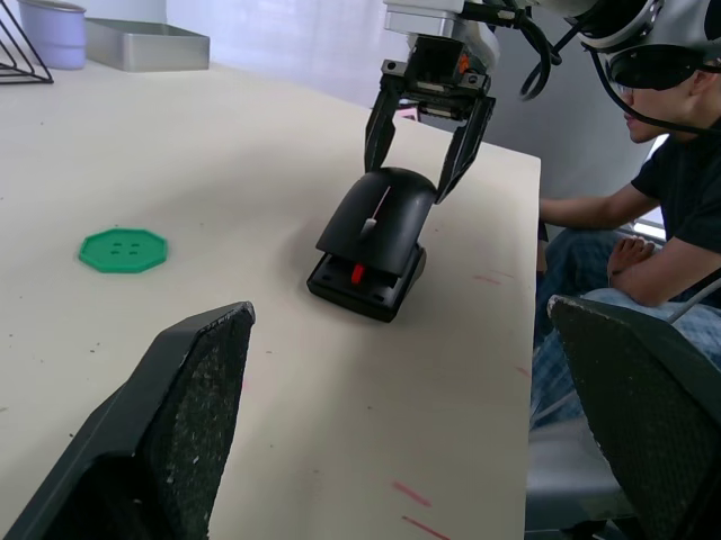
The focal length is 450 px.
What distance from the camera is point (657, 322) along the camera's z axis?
75mm

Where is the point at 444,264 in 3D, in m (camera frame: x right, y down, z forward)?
(0.061, -0.007, 0.337)

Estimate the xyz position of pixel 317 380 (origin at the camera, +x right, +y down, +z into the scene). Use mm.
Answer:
(-22, 50, 207)

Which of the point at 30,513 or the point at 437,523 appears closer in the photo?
the point at 30,513

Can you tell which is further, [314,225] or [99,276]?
[314,225]

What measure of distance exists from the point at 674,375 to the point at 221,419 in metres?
0.07

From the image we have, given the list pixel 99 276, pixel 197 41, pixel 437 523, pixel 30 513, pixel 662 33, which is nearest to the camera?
pixel 30 513

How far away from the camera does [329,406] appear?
0.641ft

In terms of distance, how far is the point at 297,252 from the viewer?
30.8 cm

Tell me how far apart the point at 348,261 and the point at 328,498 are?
142mm

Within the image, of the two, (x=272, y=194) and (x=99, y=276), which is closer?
(x=99, y=276)

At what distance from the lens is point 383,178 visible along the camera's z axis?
290 mm

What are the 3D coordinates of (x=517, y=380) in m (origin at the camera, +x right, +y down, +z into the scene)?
(0.084, 0.058, 0.240)

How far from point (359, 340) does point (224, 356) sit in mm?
159

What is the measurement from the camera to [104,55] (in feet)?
2.20

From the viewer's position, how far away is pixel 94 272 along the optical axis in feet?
0.79

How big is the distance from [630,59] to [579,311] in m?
0.34

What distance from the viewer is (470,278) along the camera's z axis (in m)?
0.33

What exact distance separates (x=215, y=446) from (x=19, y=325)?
6.92 inches

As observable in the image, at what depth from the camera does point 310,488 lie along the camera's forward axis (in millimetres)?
161

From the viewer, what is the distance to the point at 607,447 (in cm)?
8.0

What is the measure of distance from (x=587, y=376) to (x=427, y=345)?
164mm

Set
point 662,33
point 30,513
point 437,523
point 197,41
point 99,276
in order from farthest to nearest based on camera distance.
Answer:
point 197,41 > point 662,33 > point 99,276 > point 437,523 > point 30,513
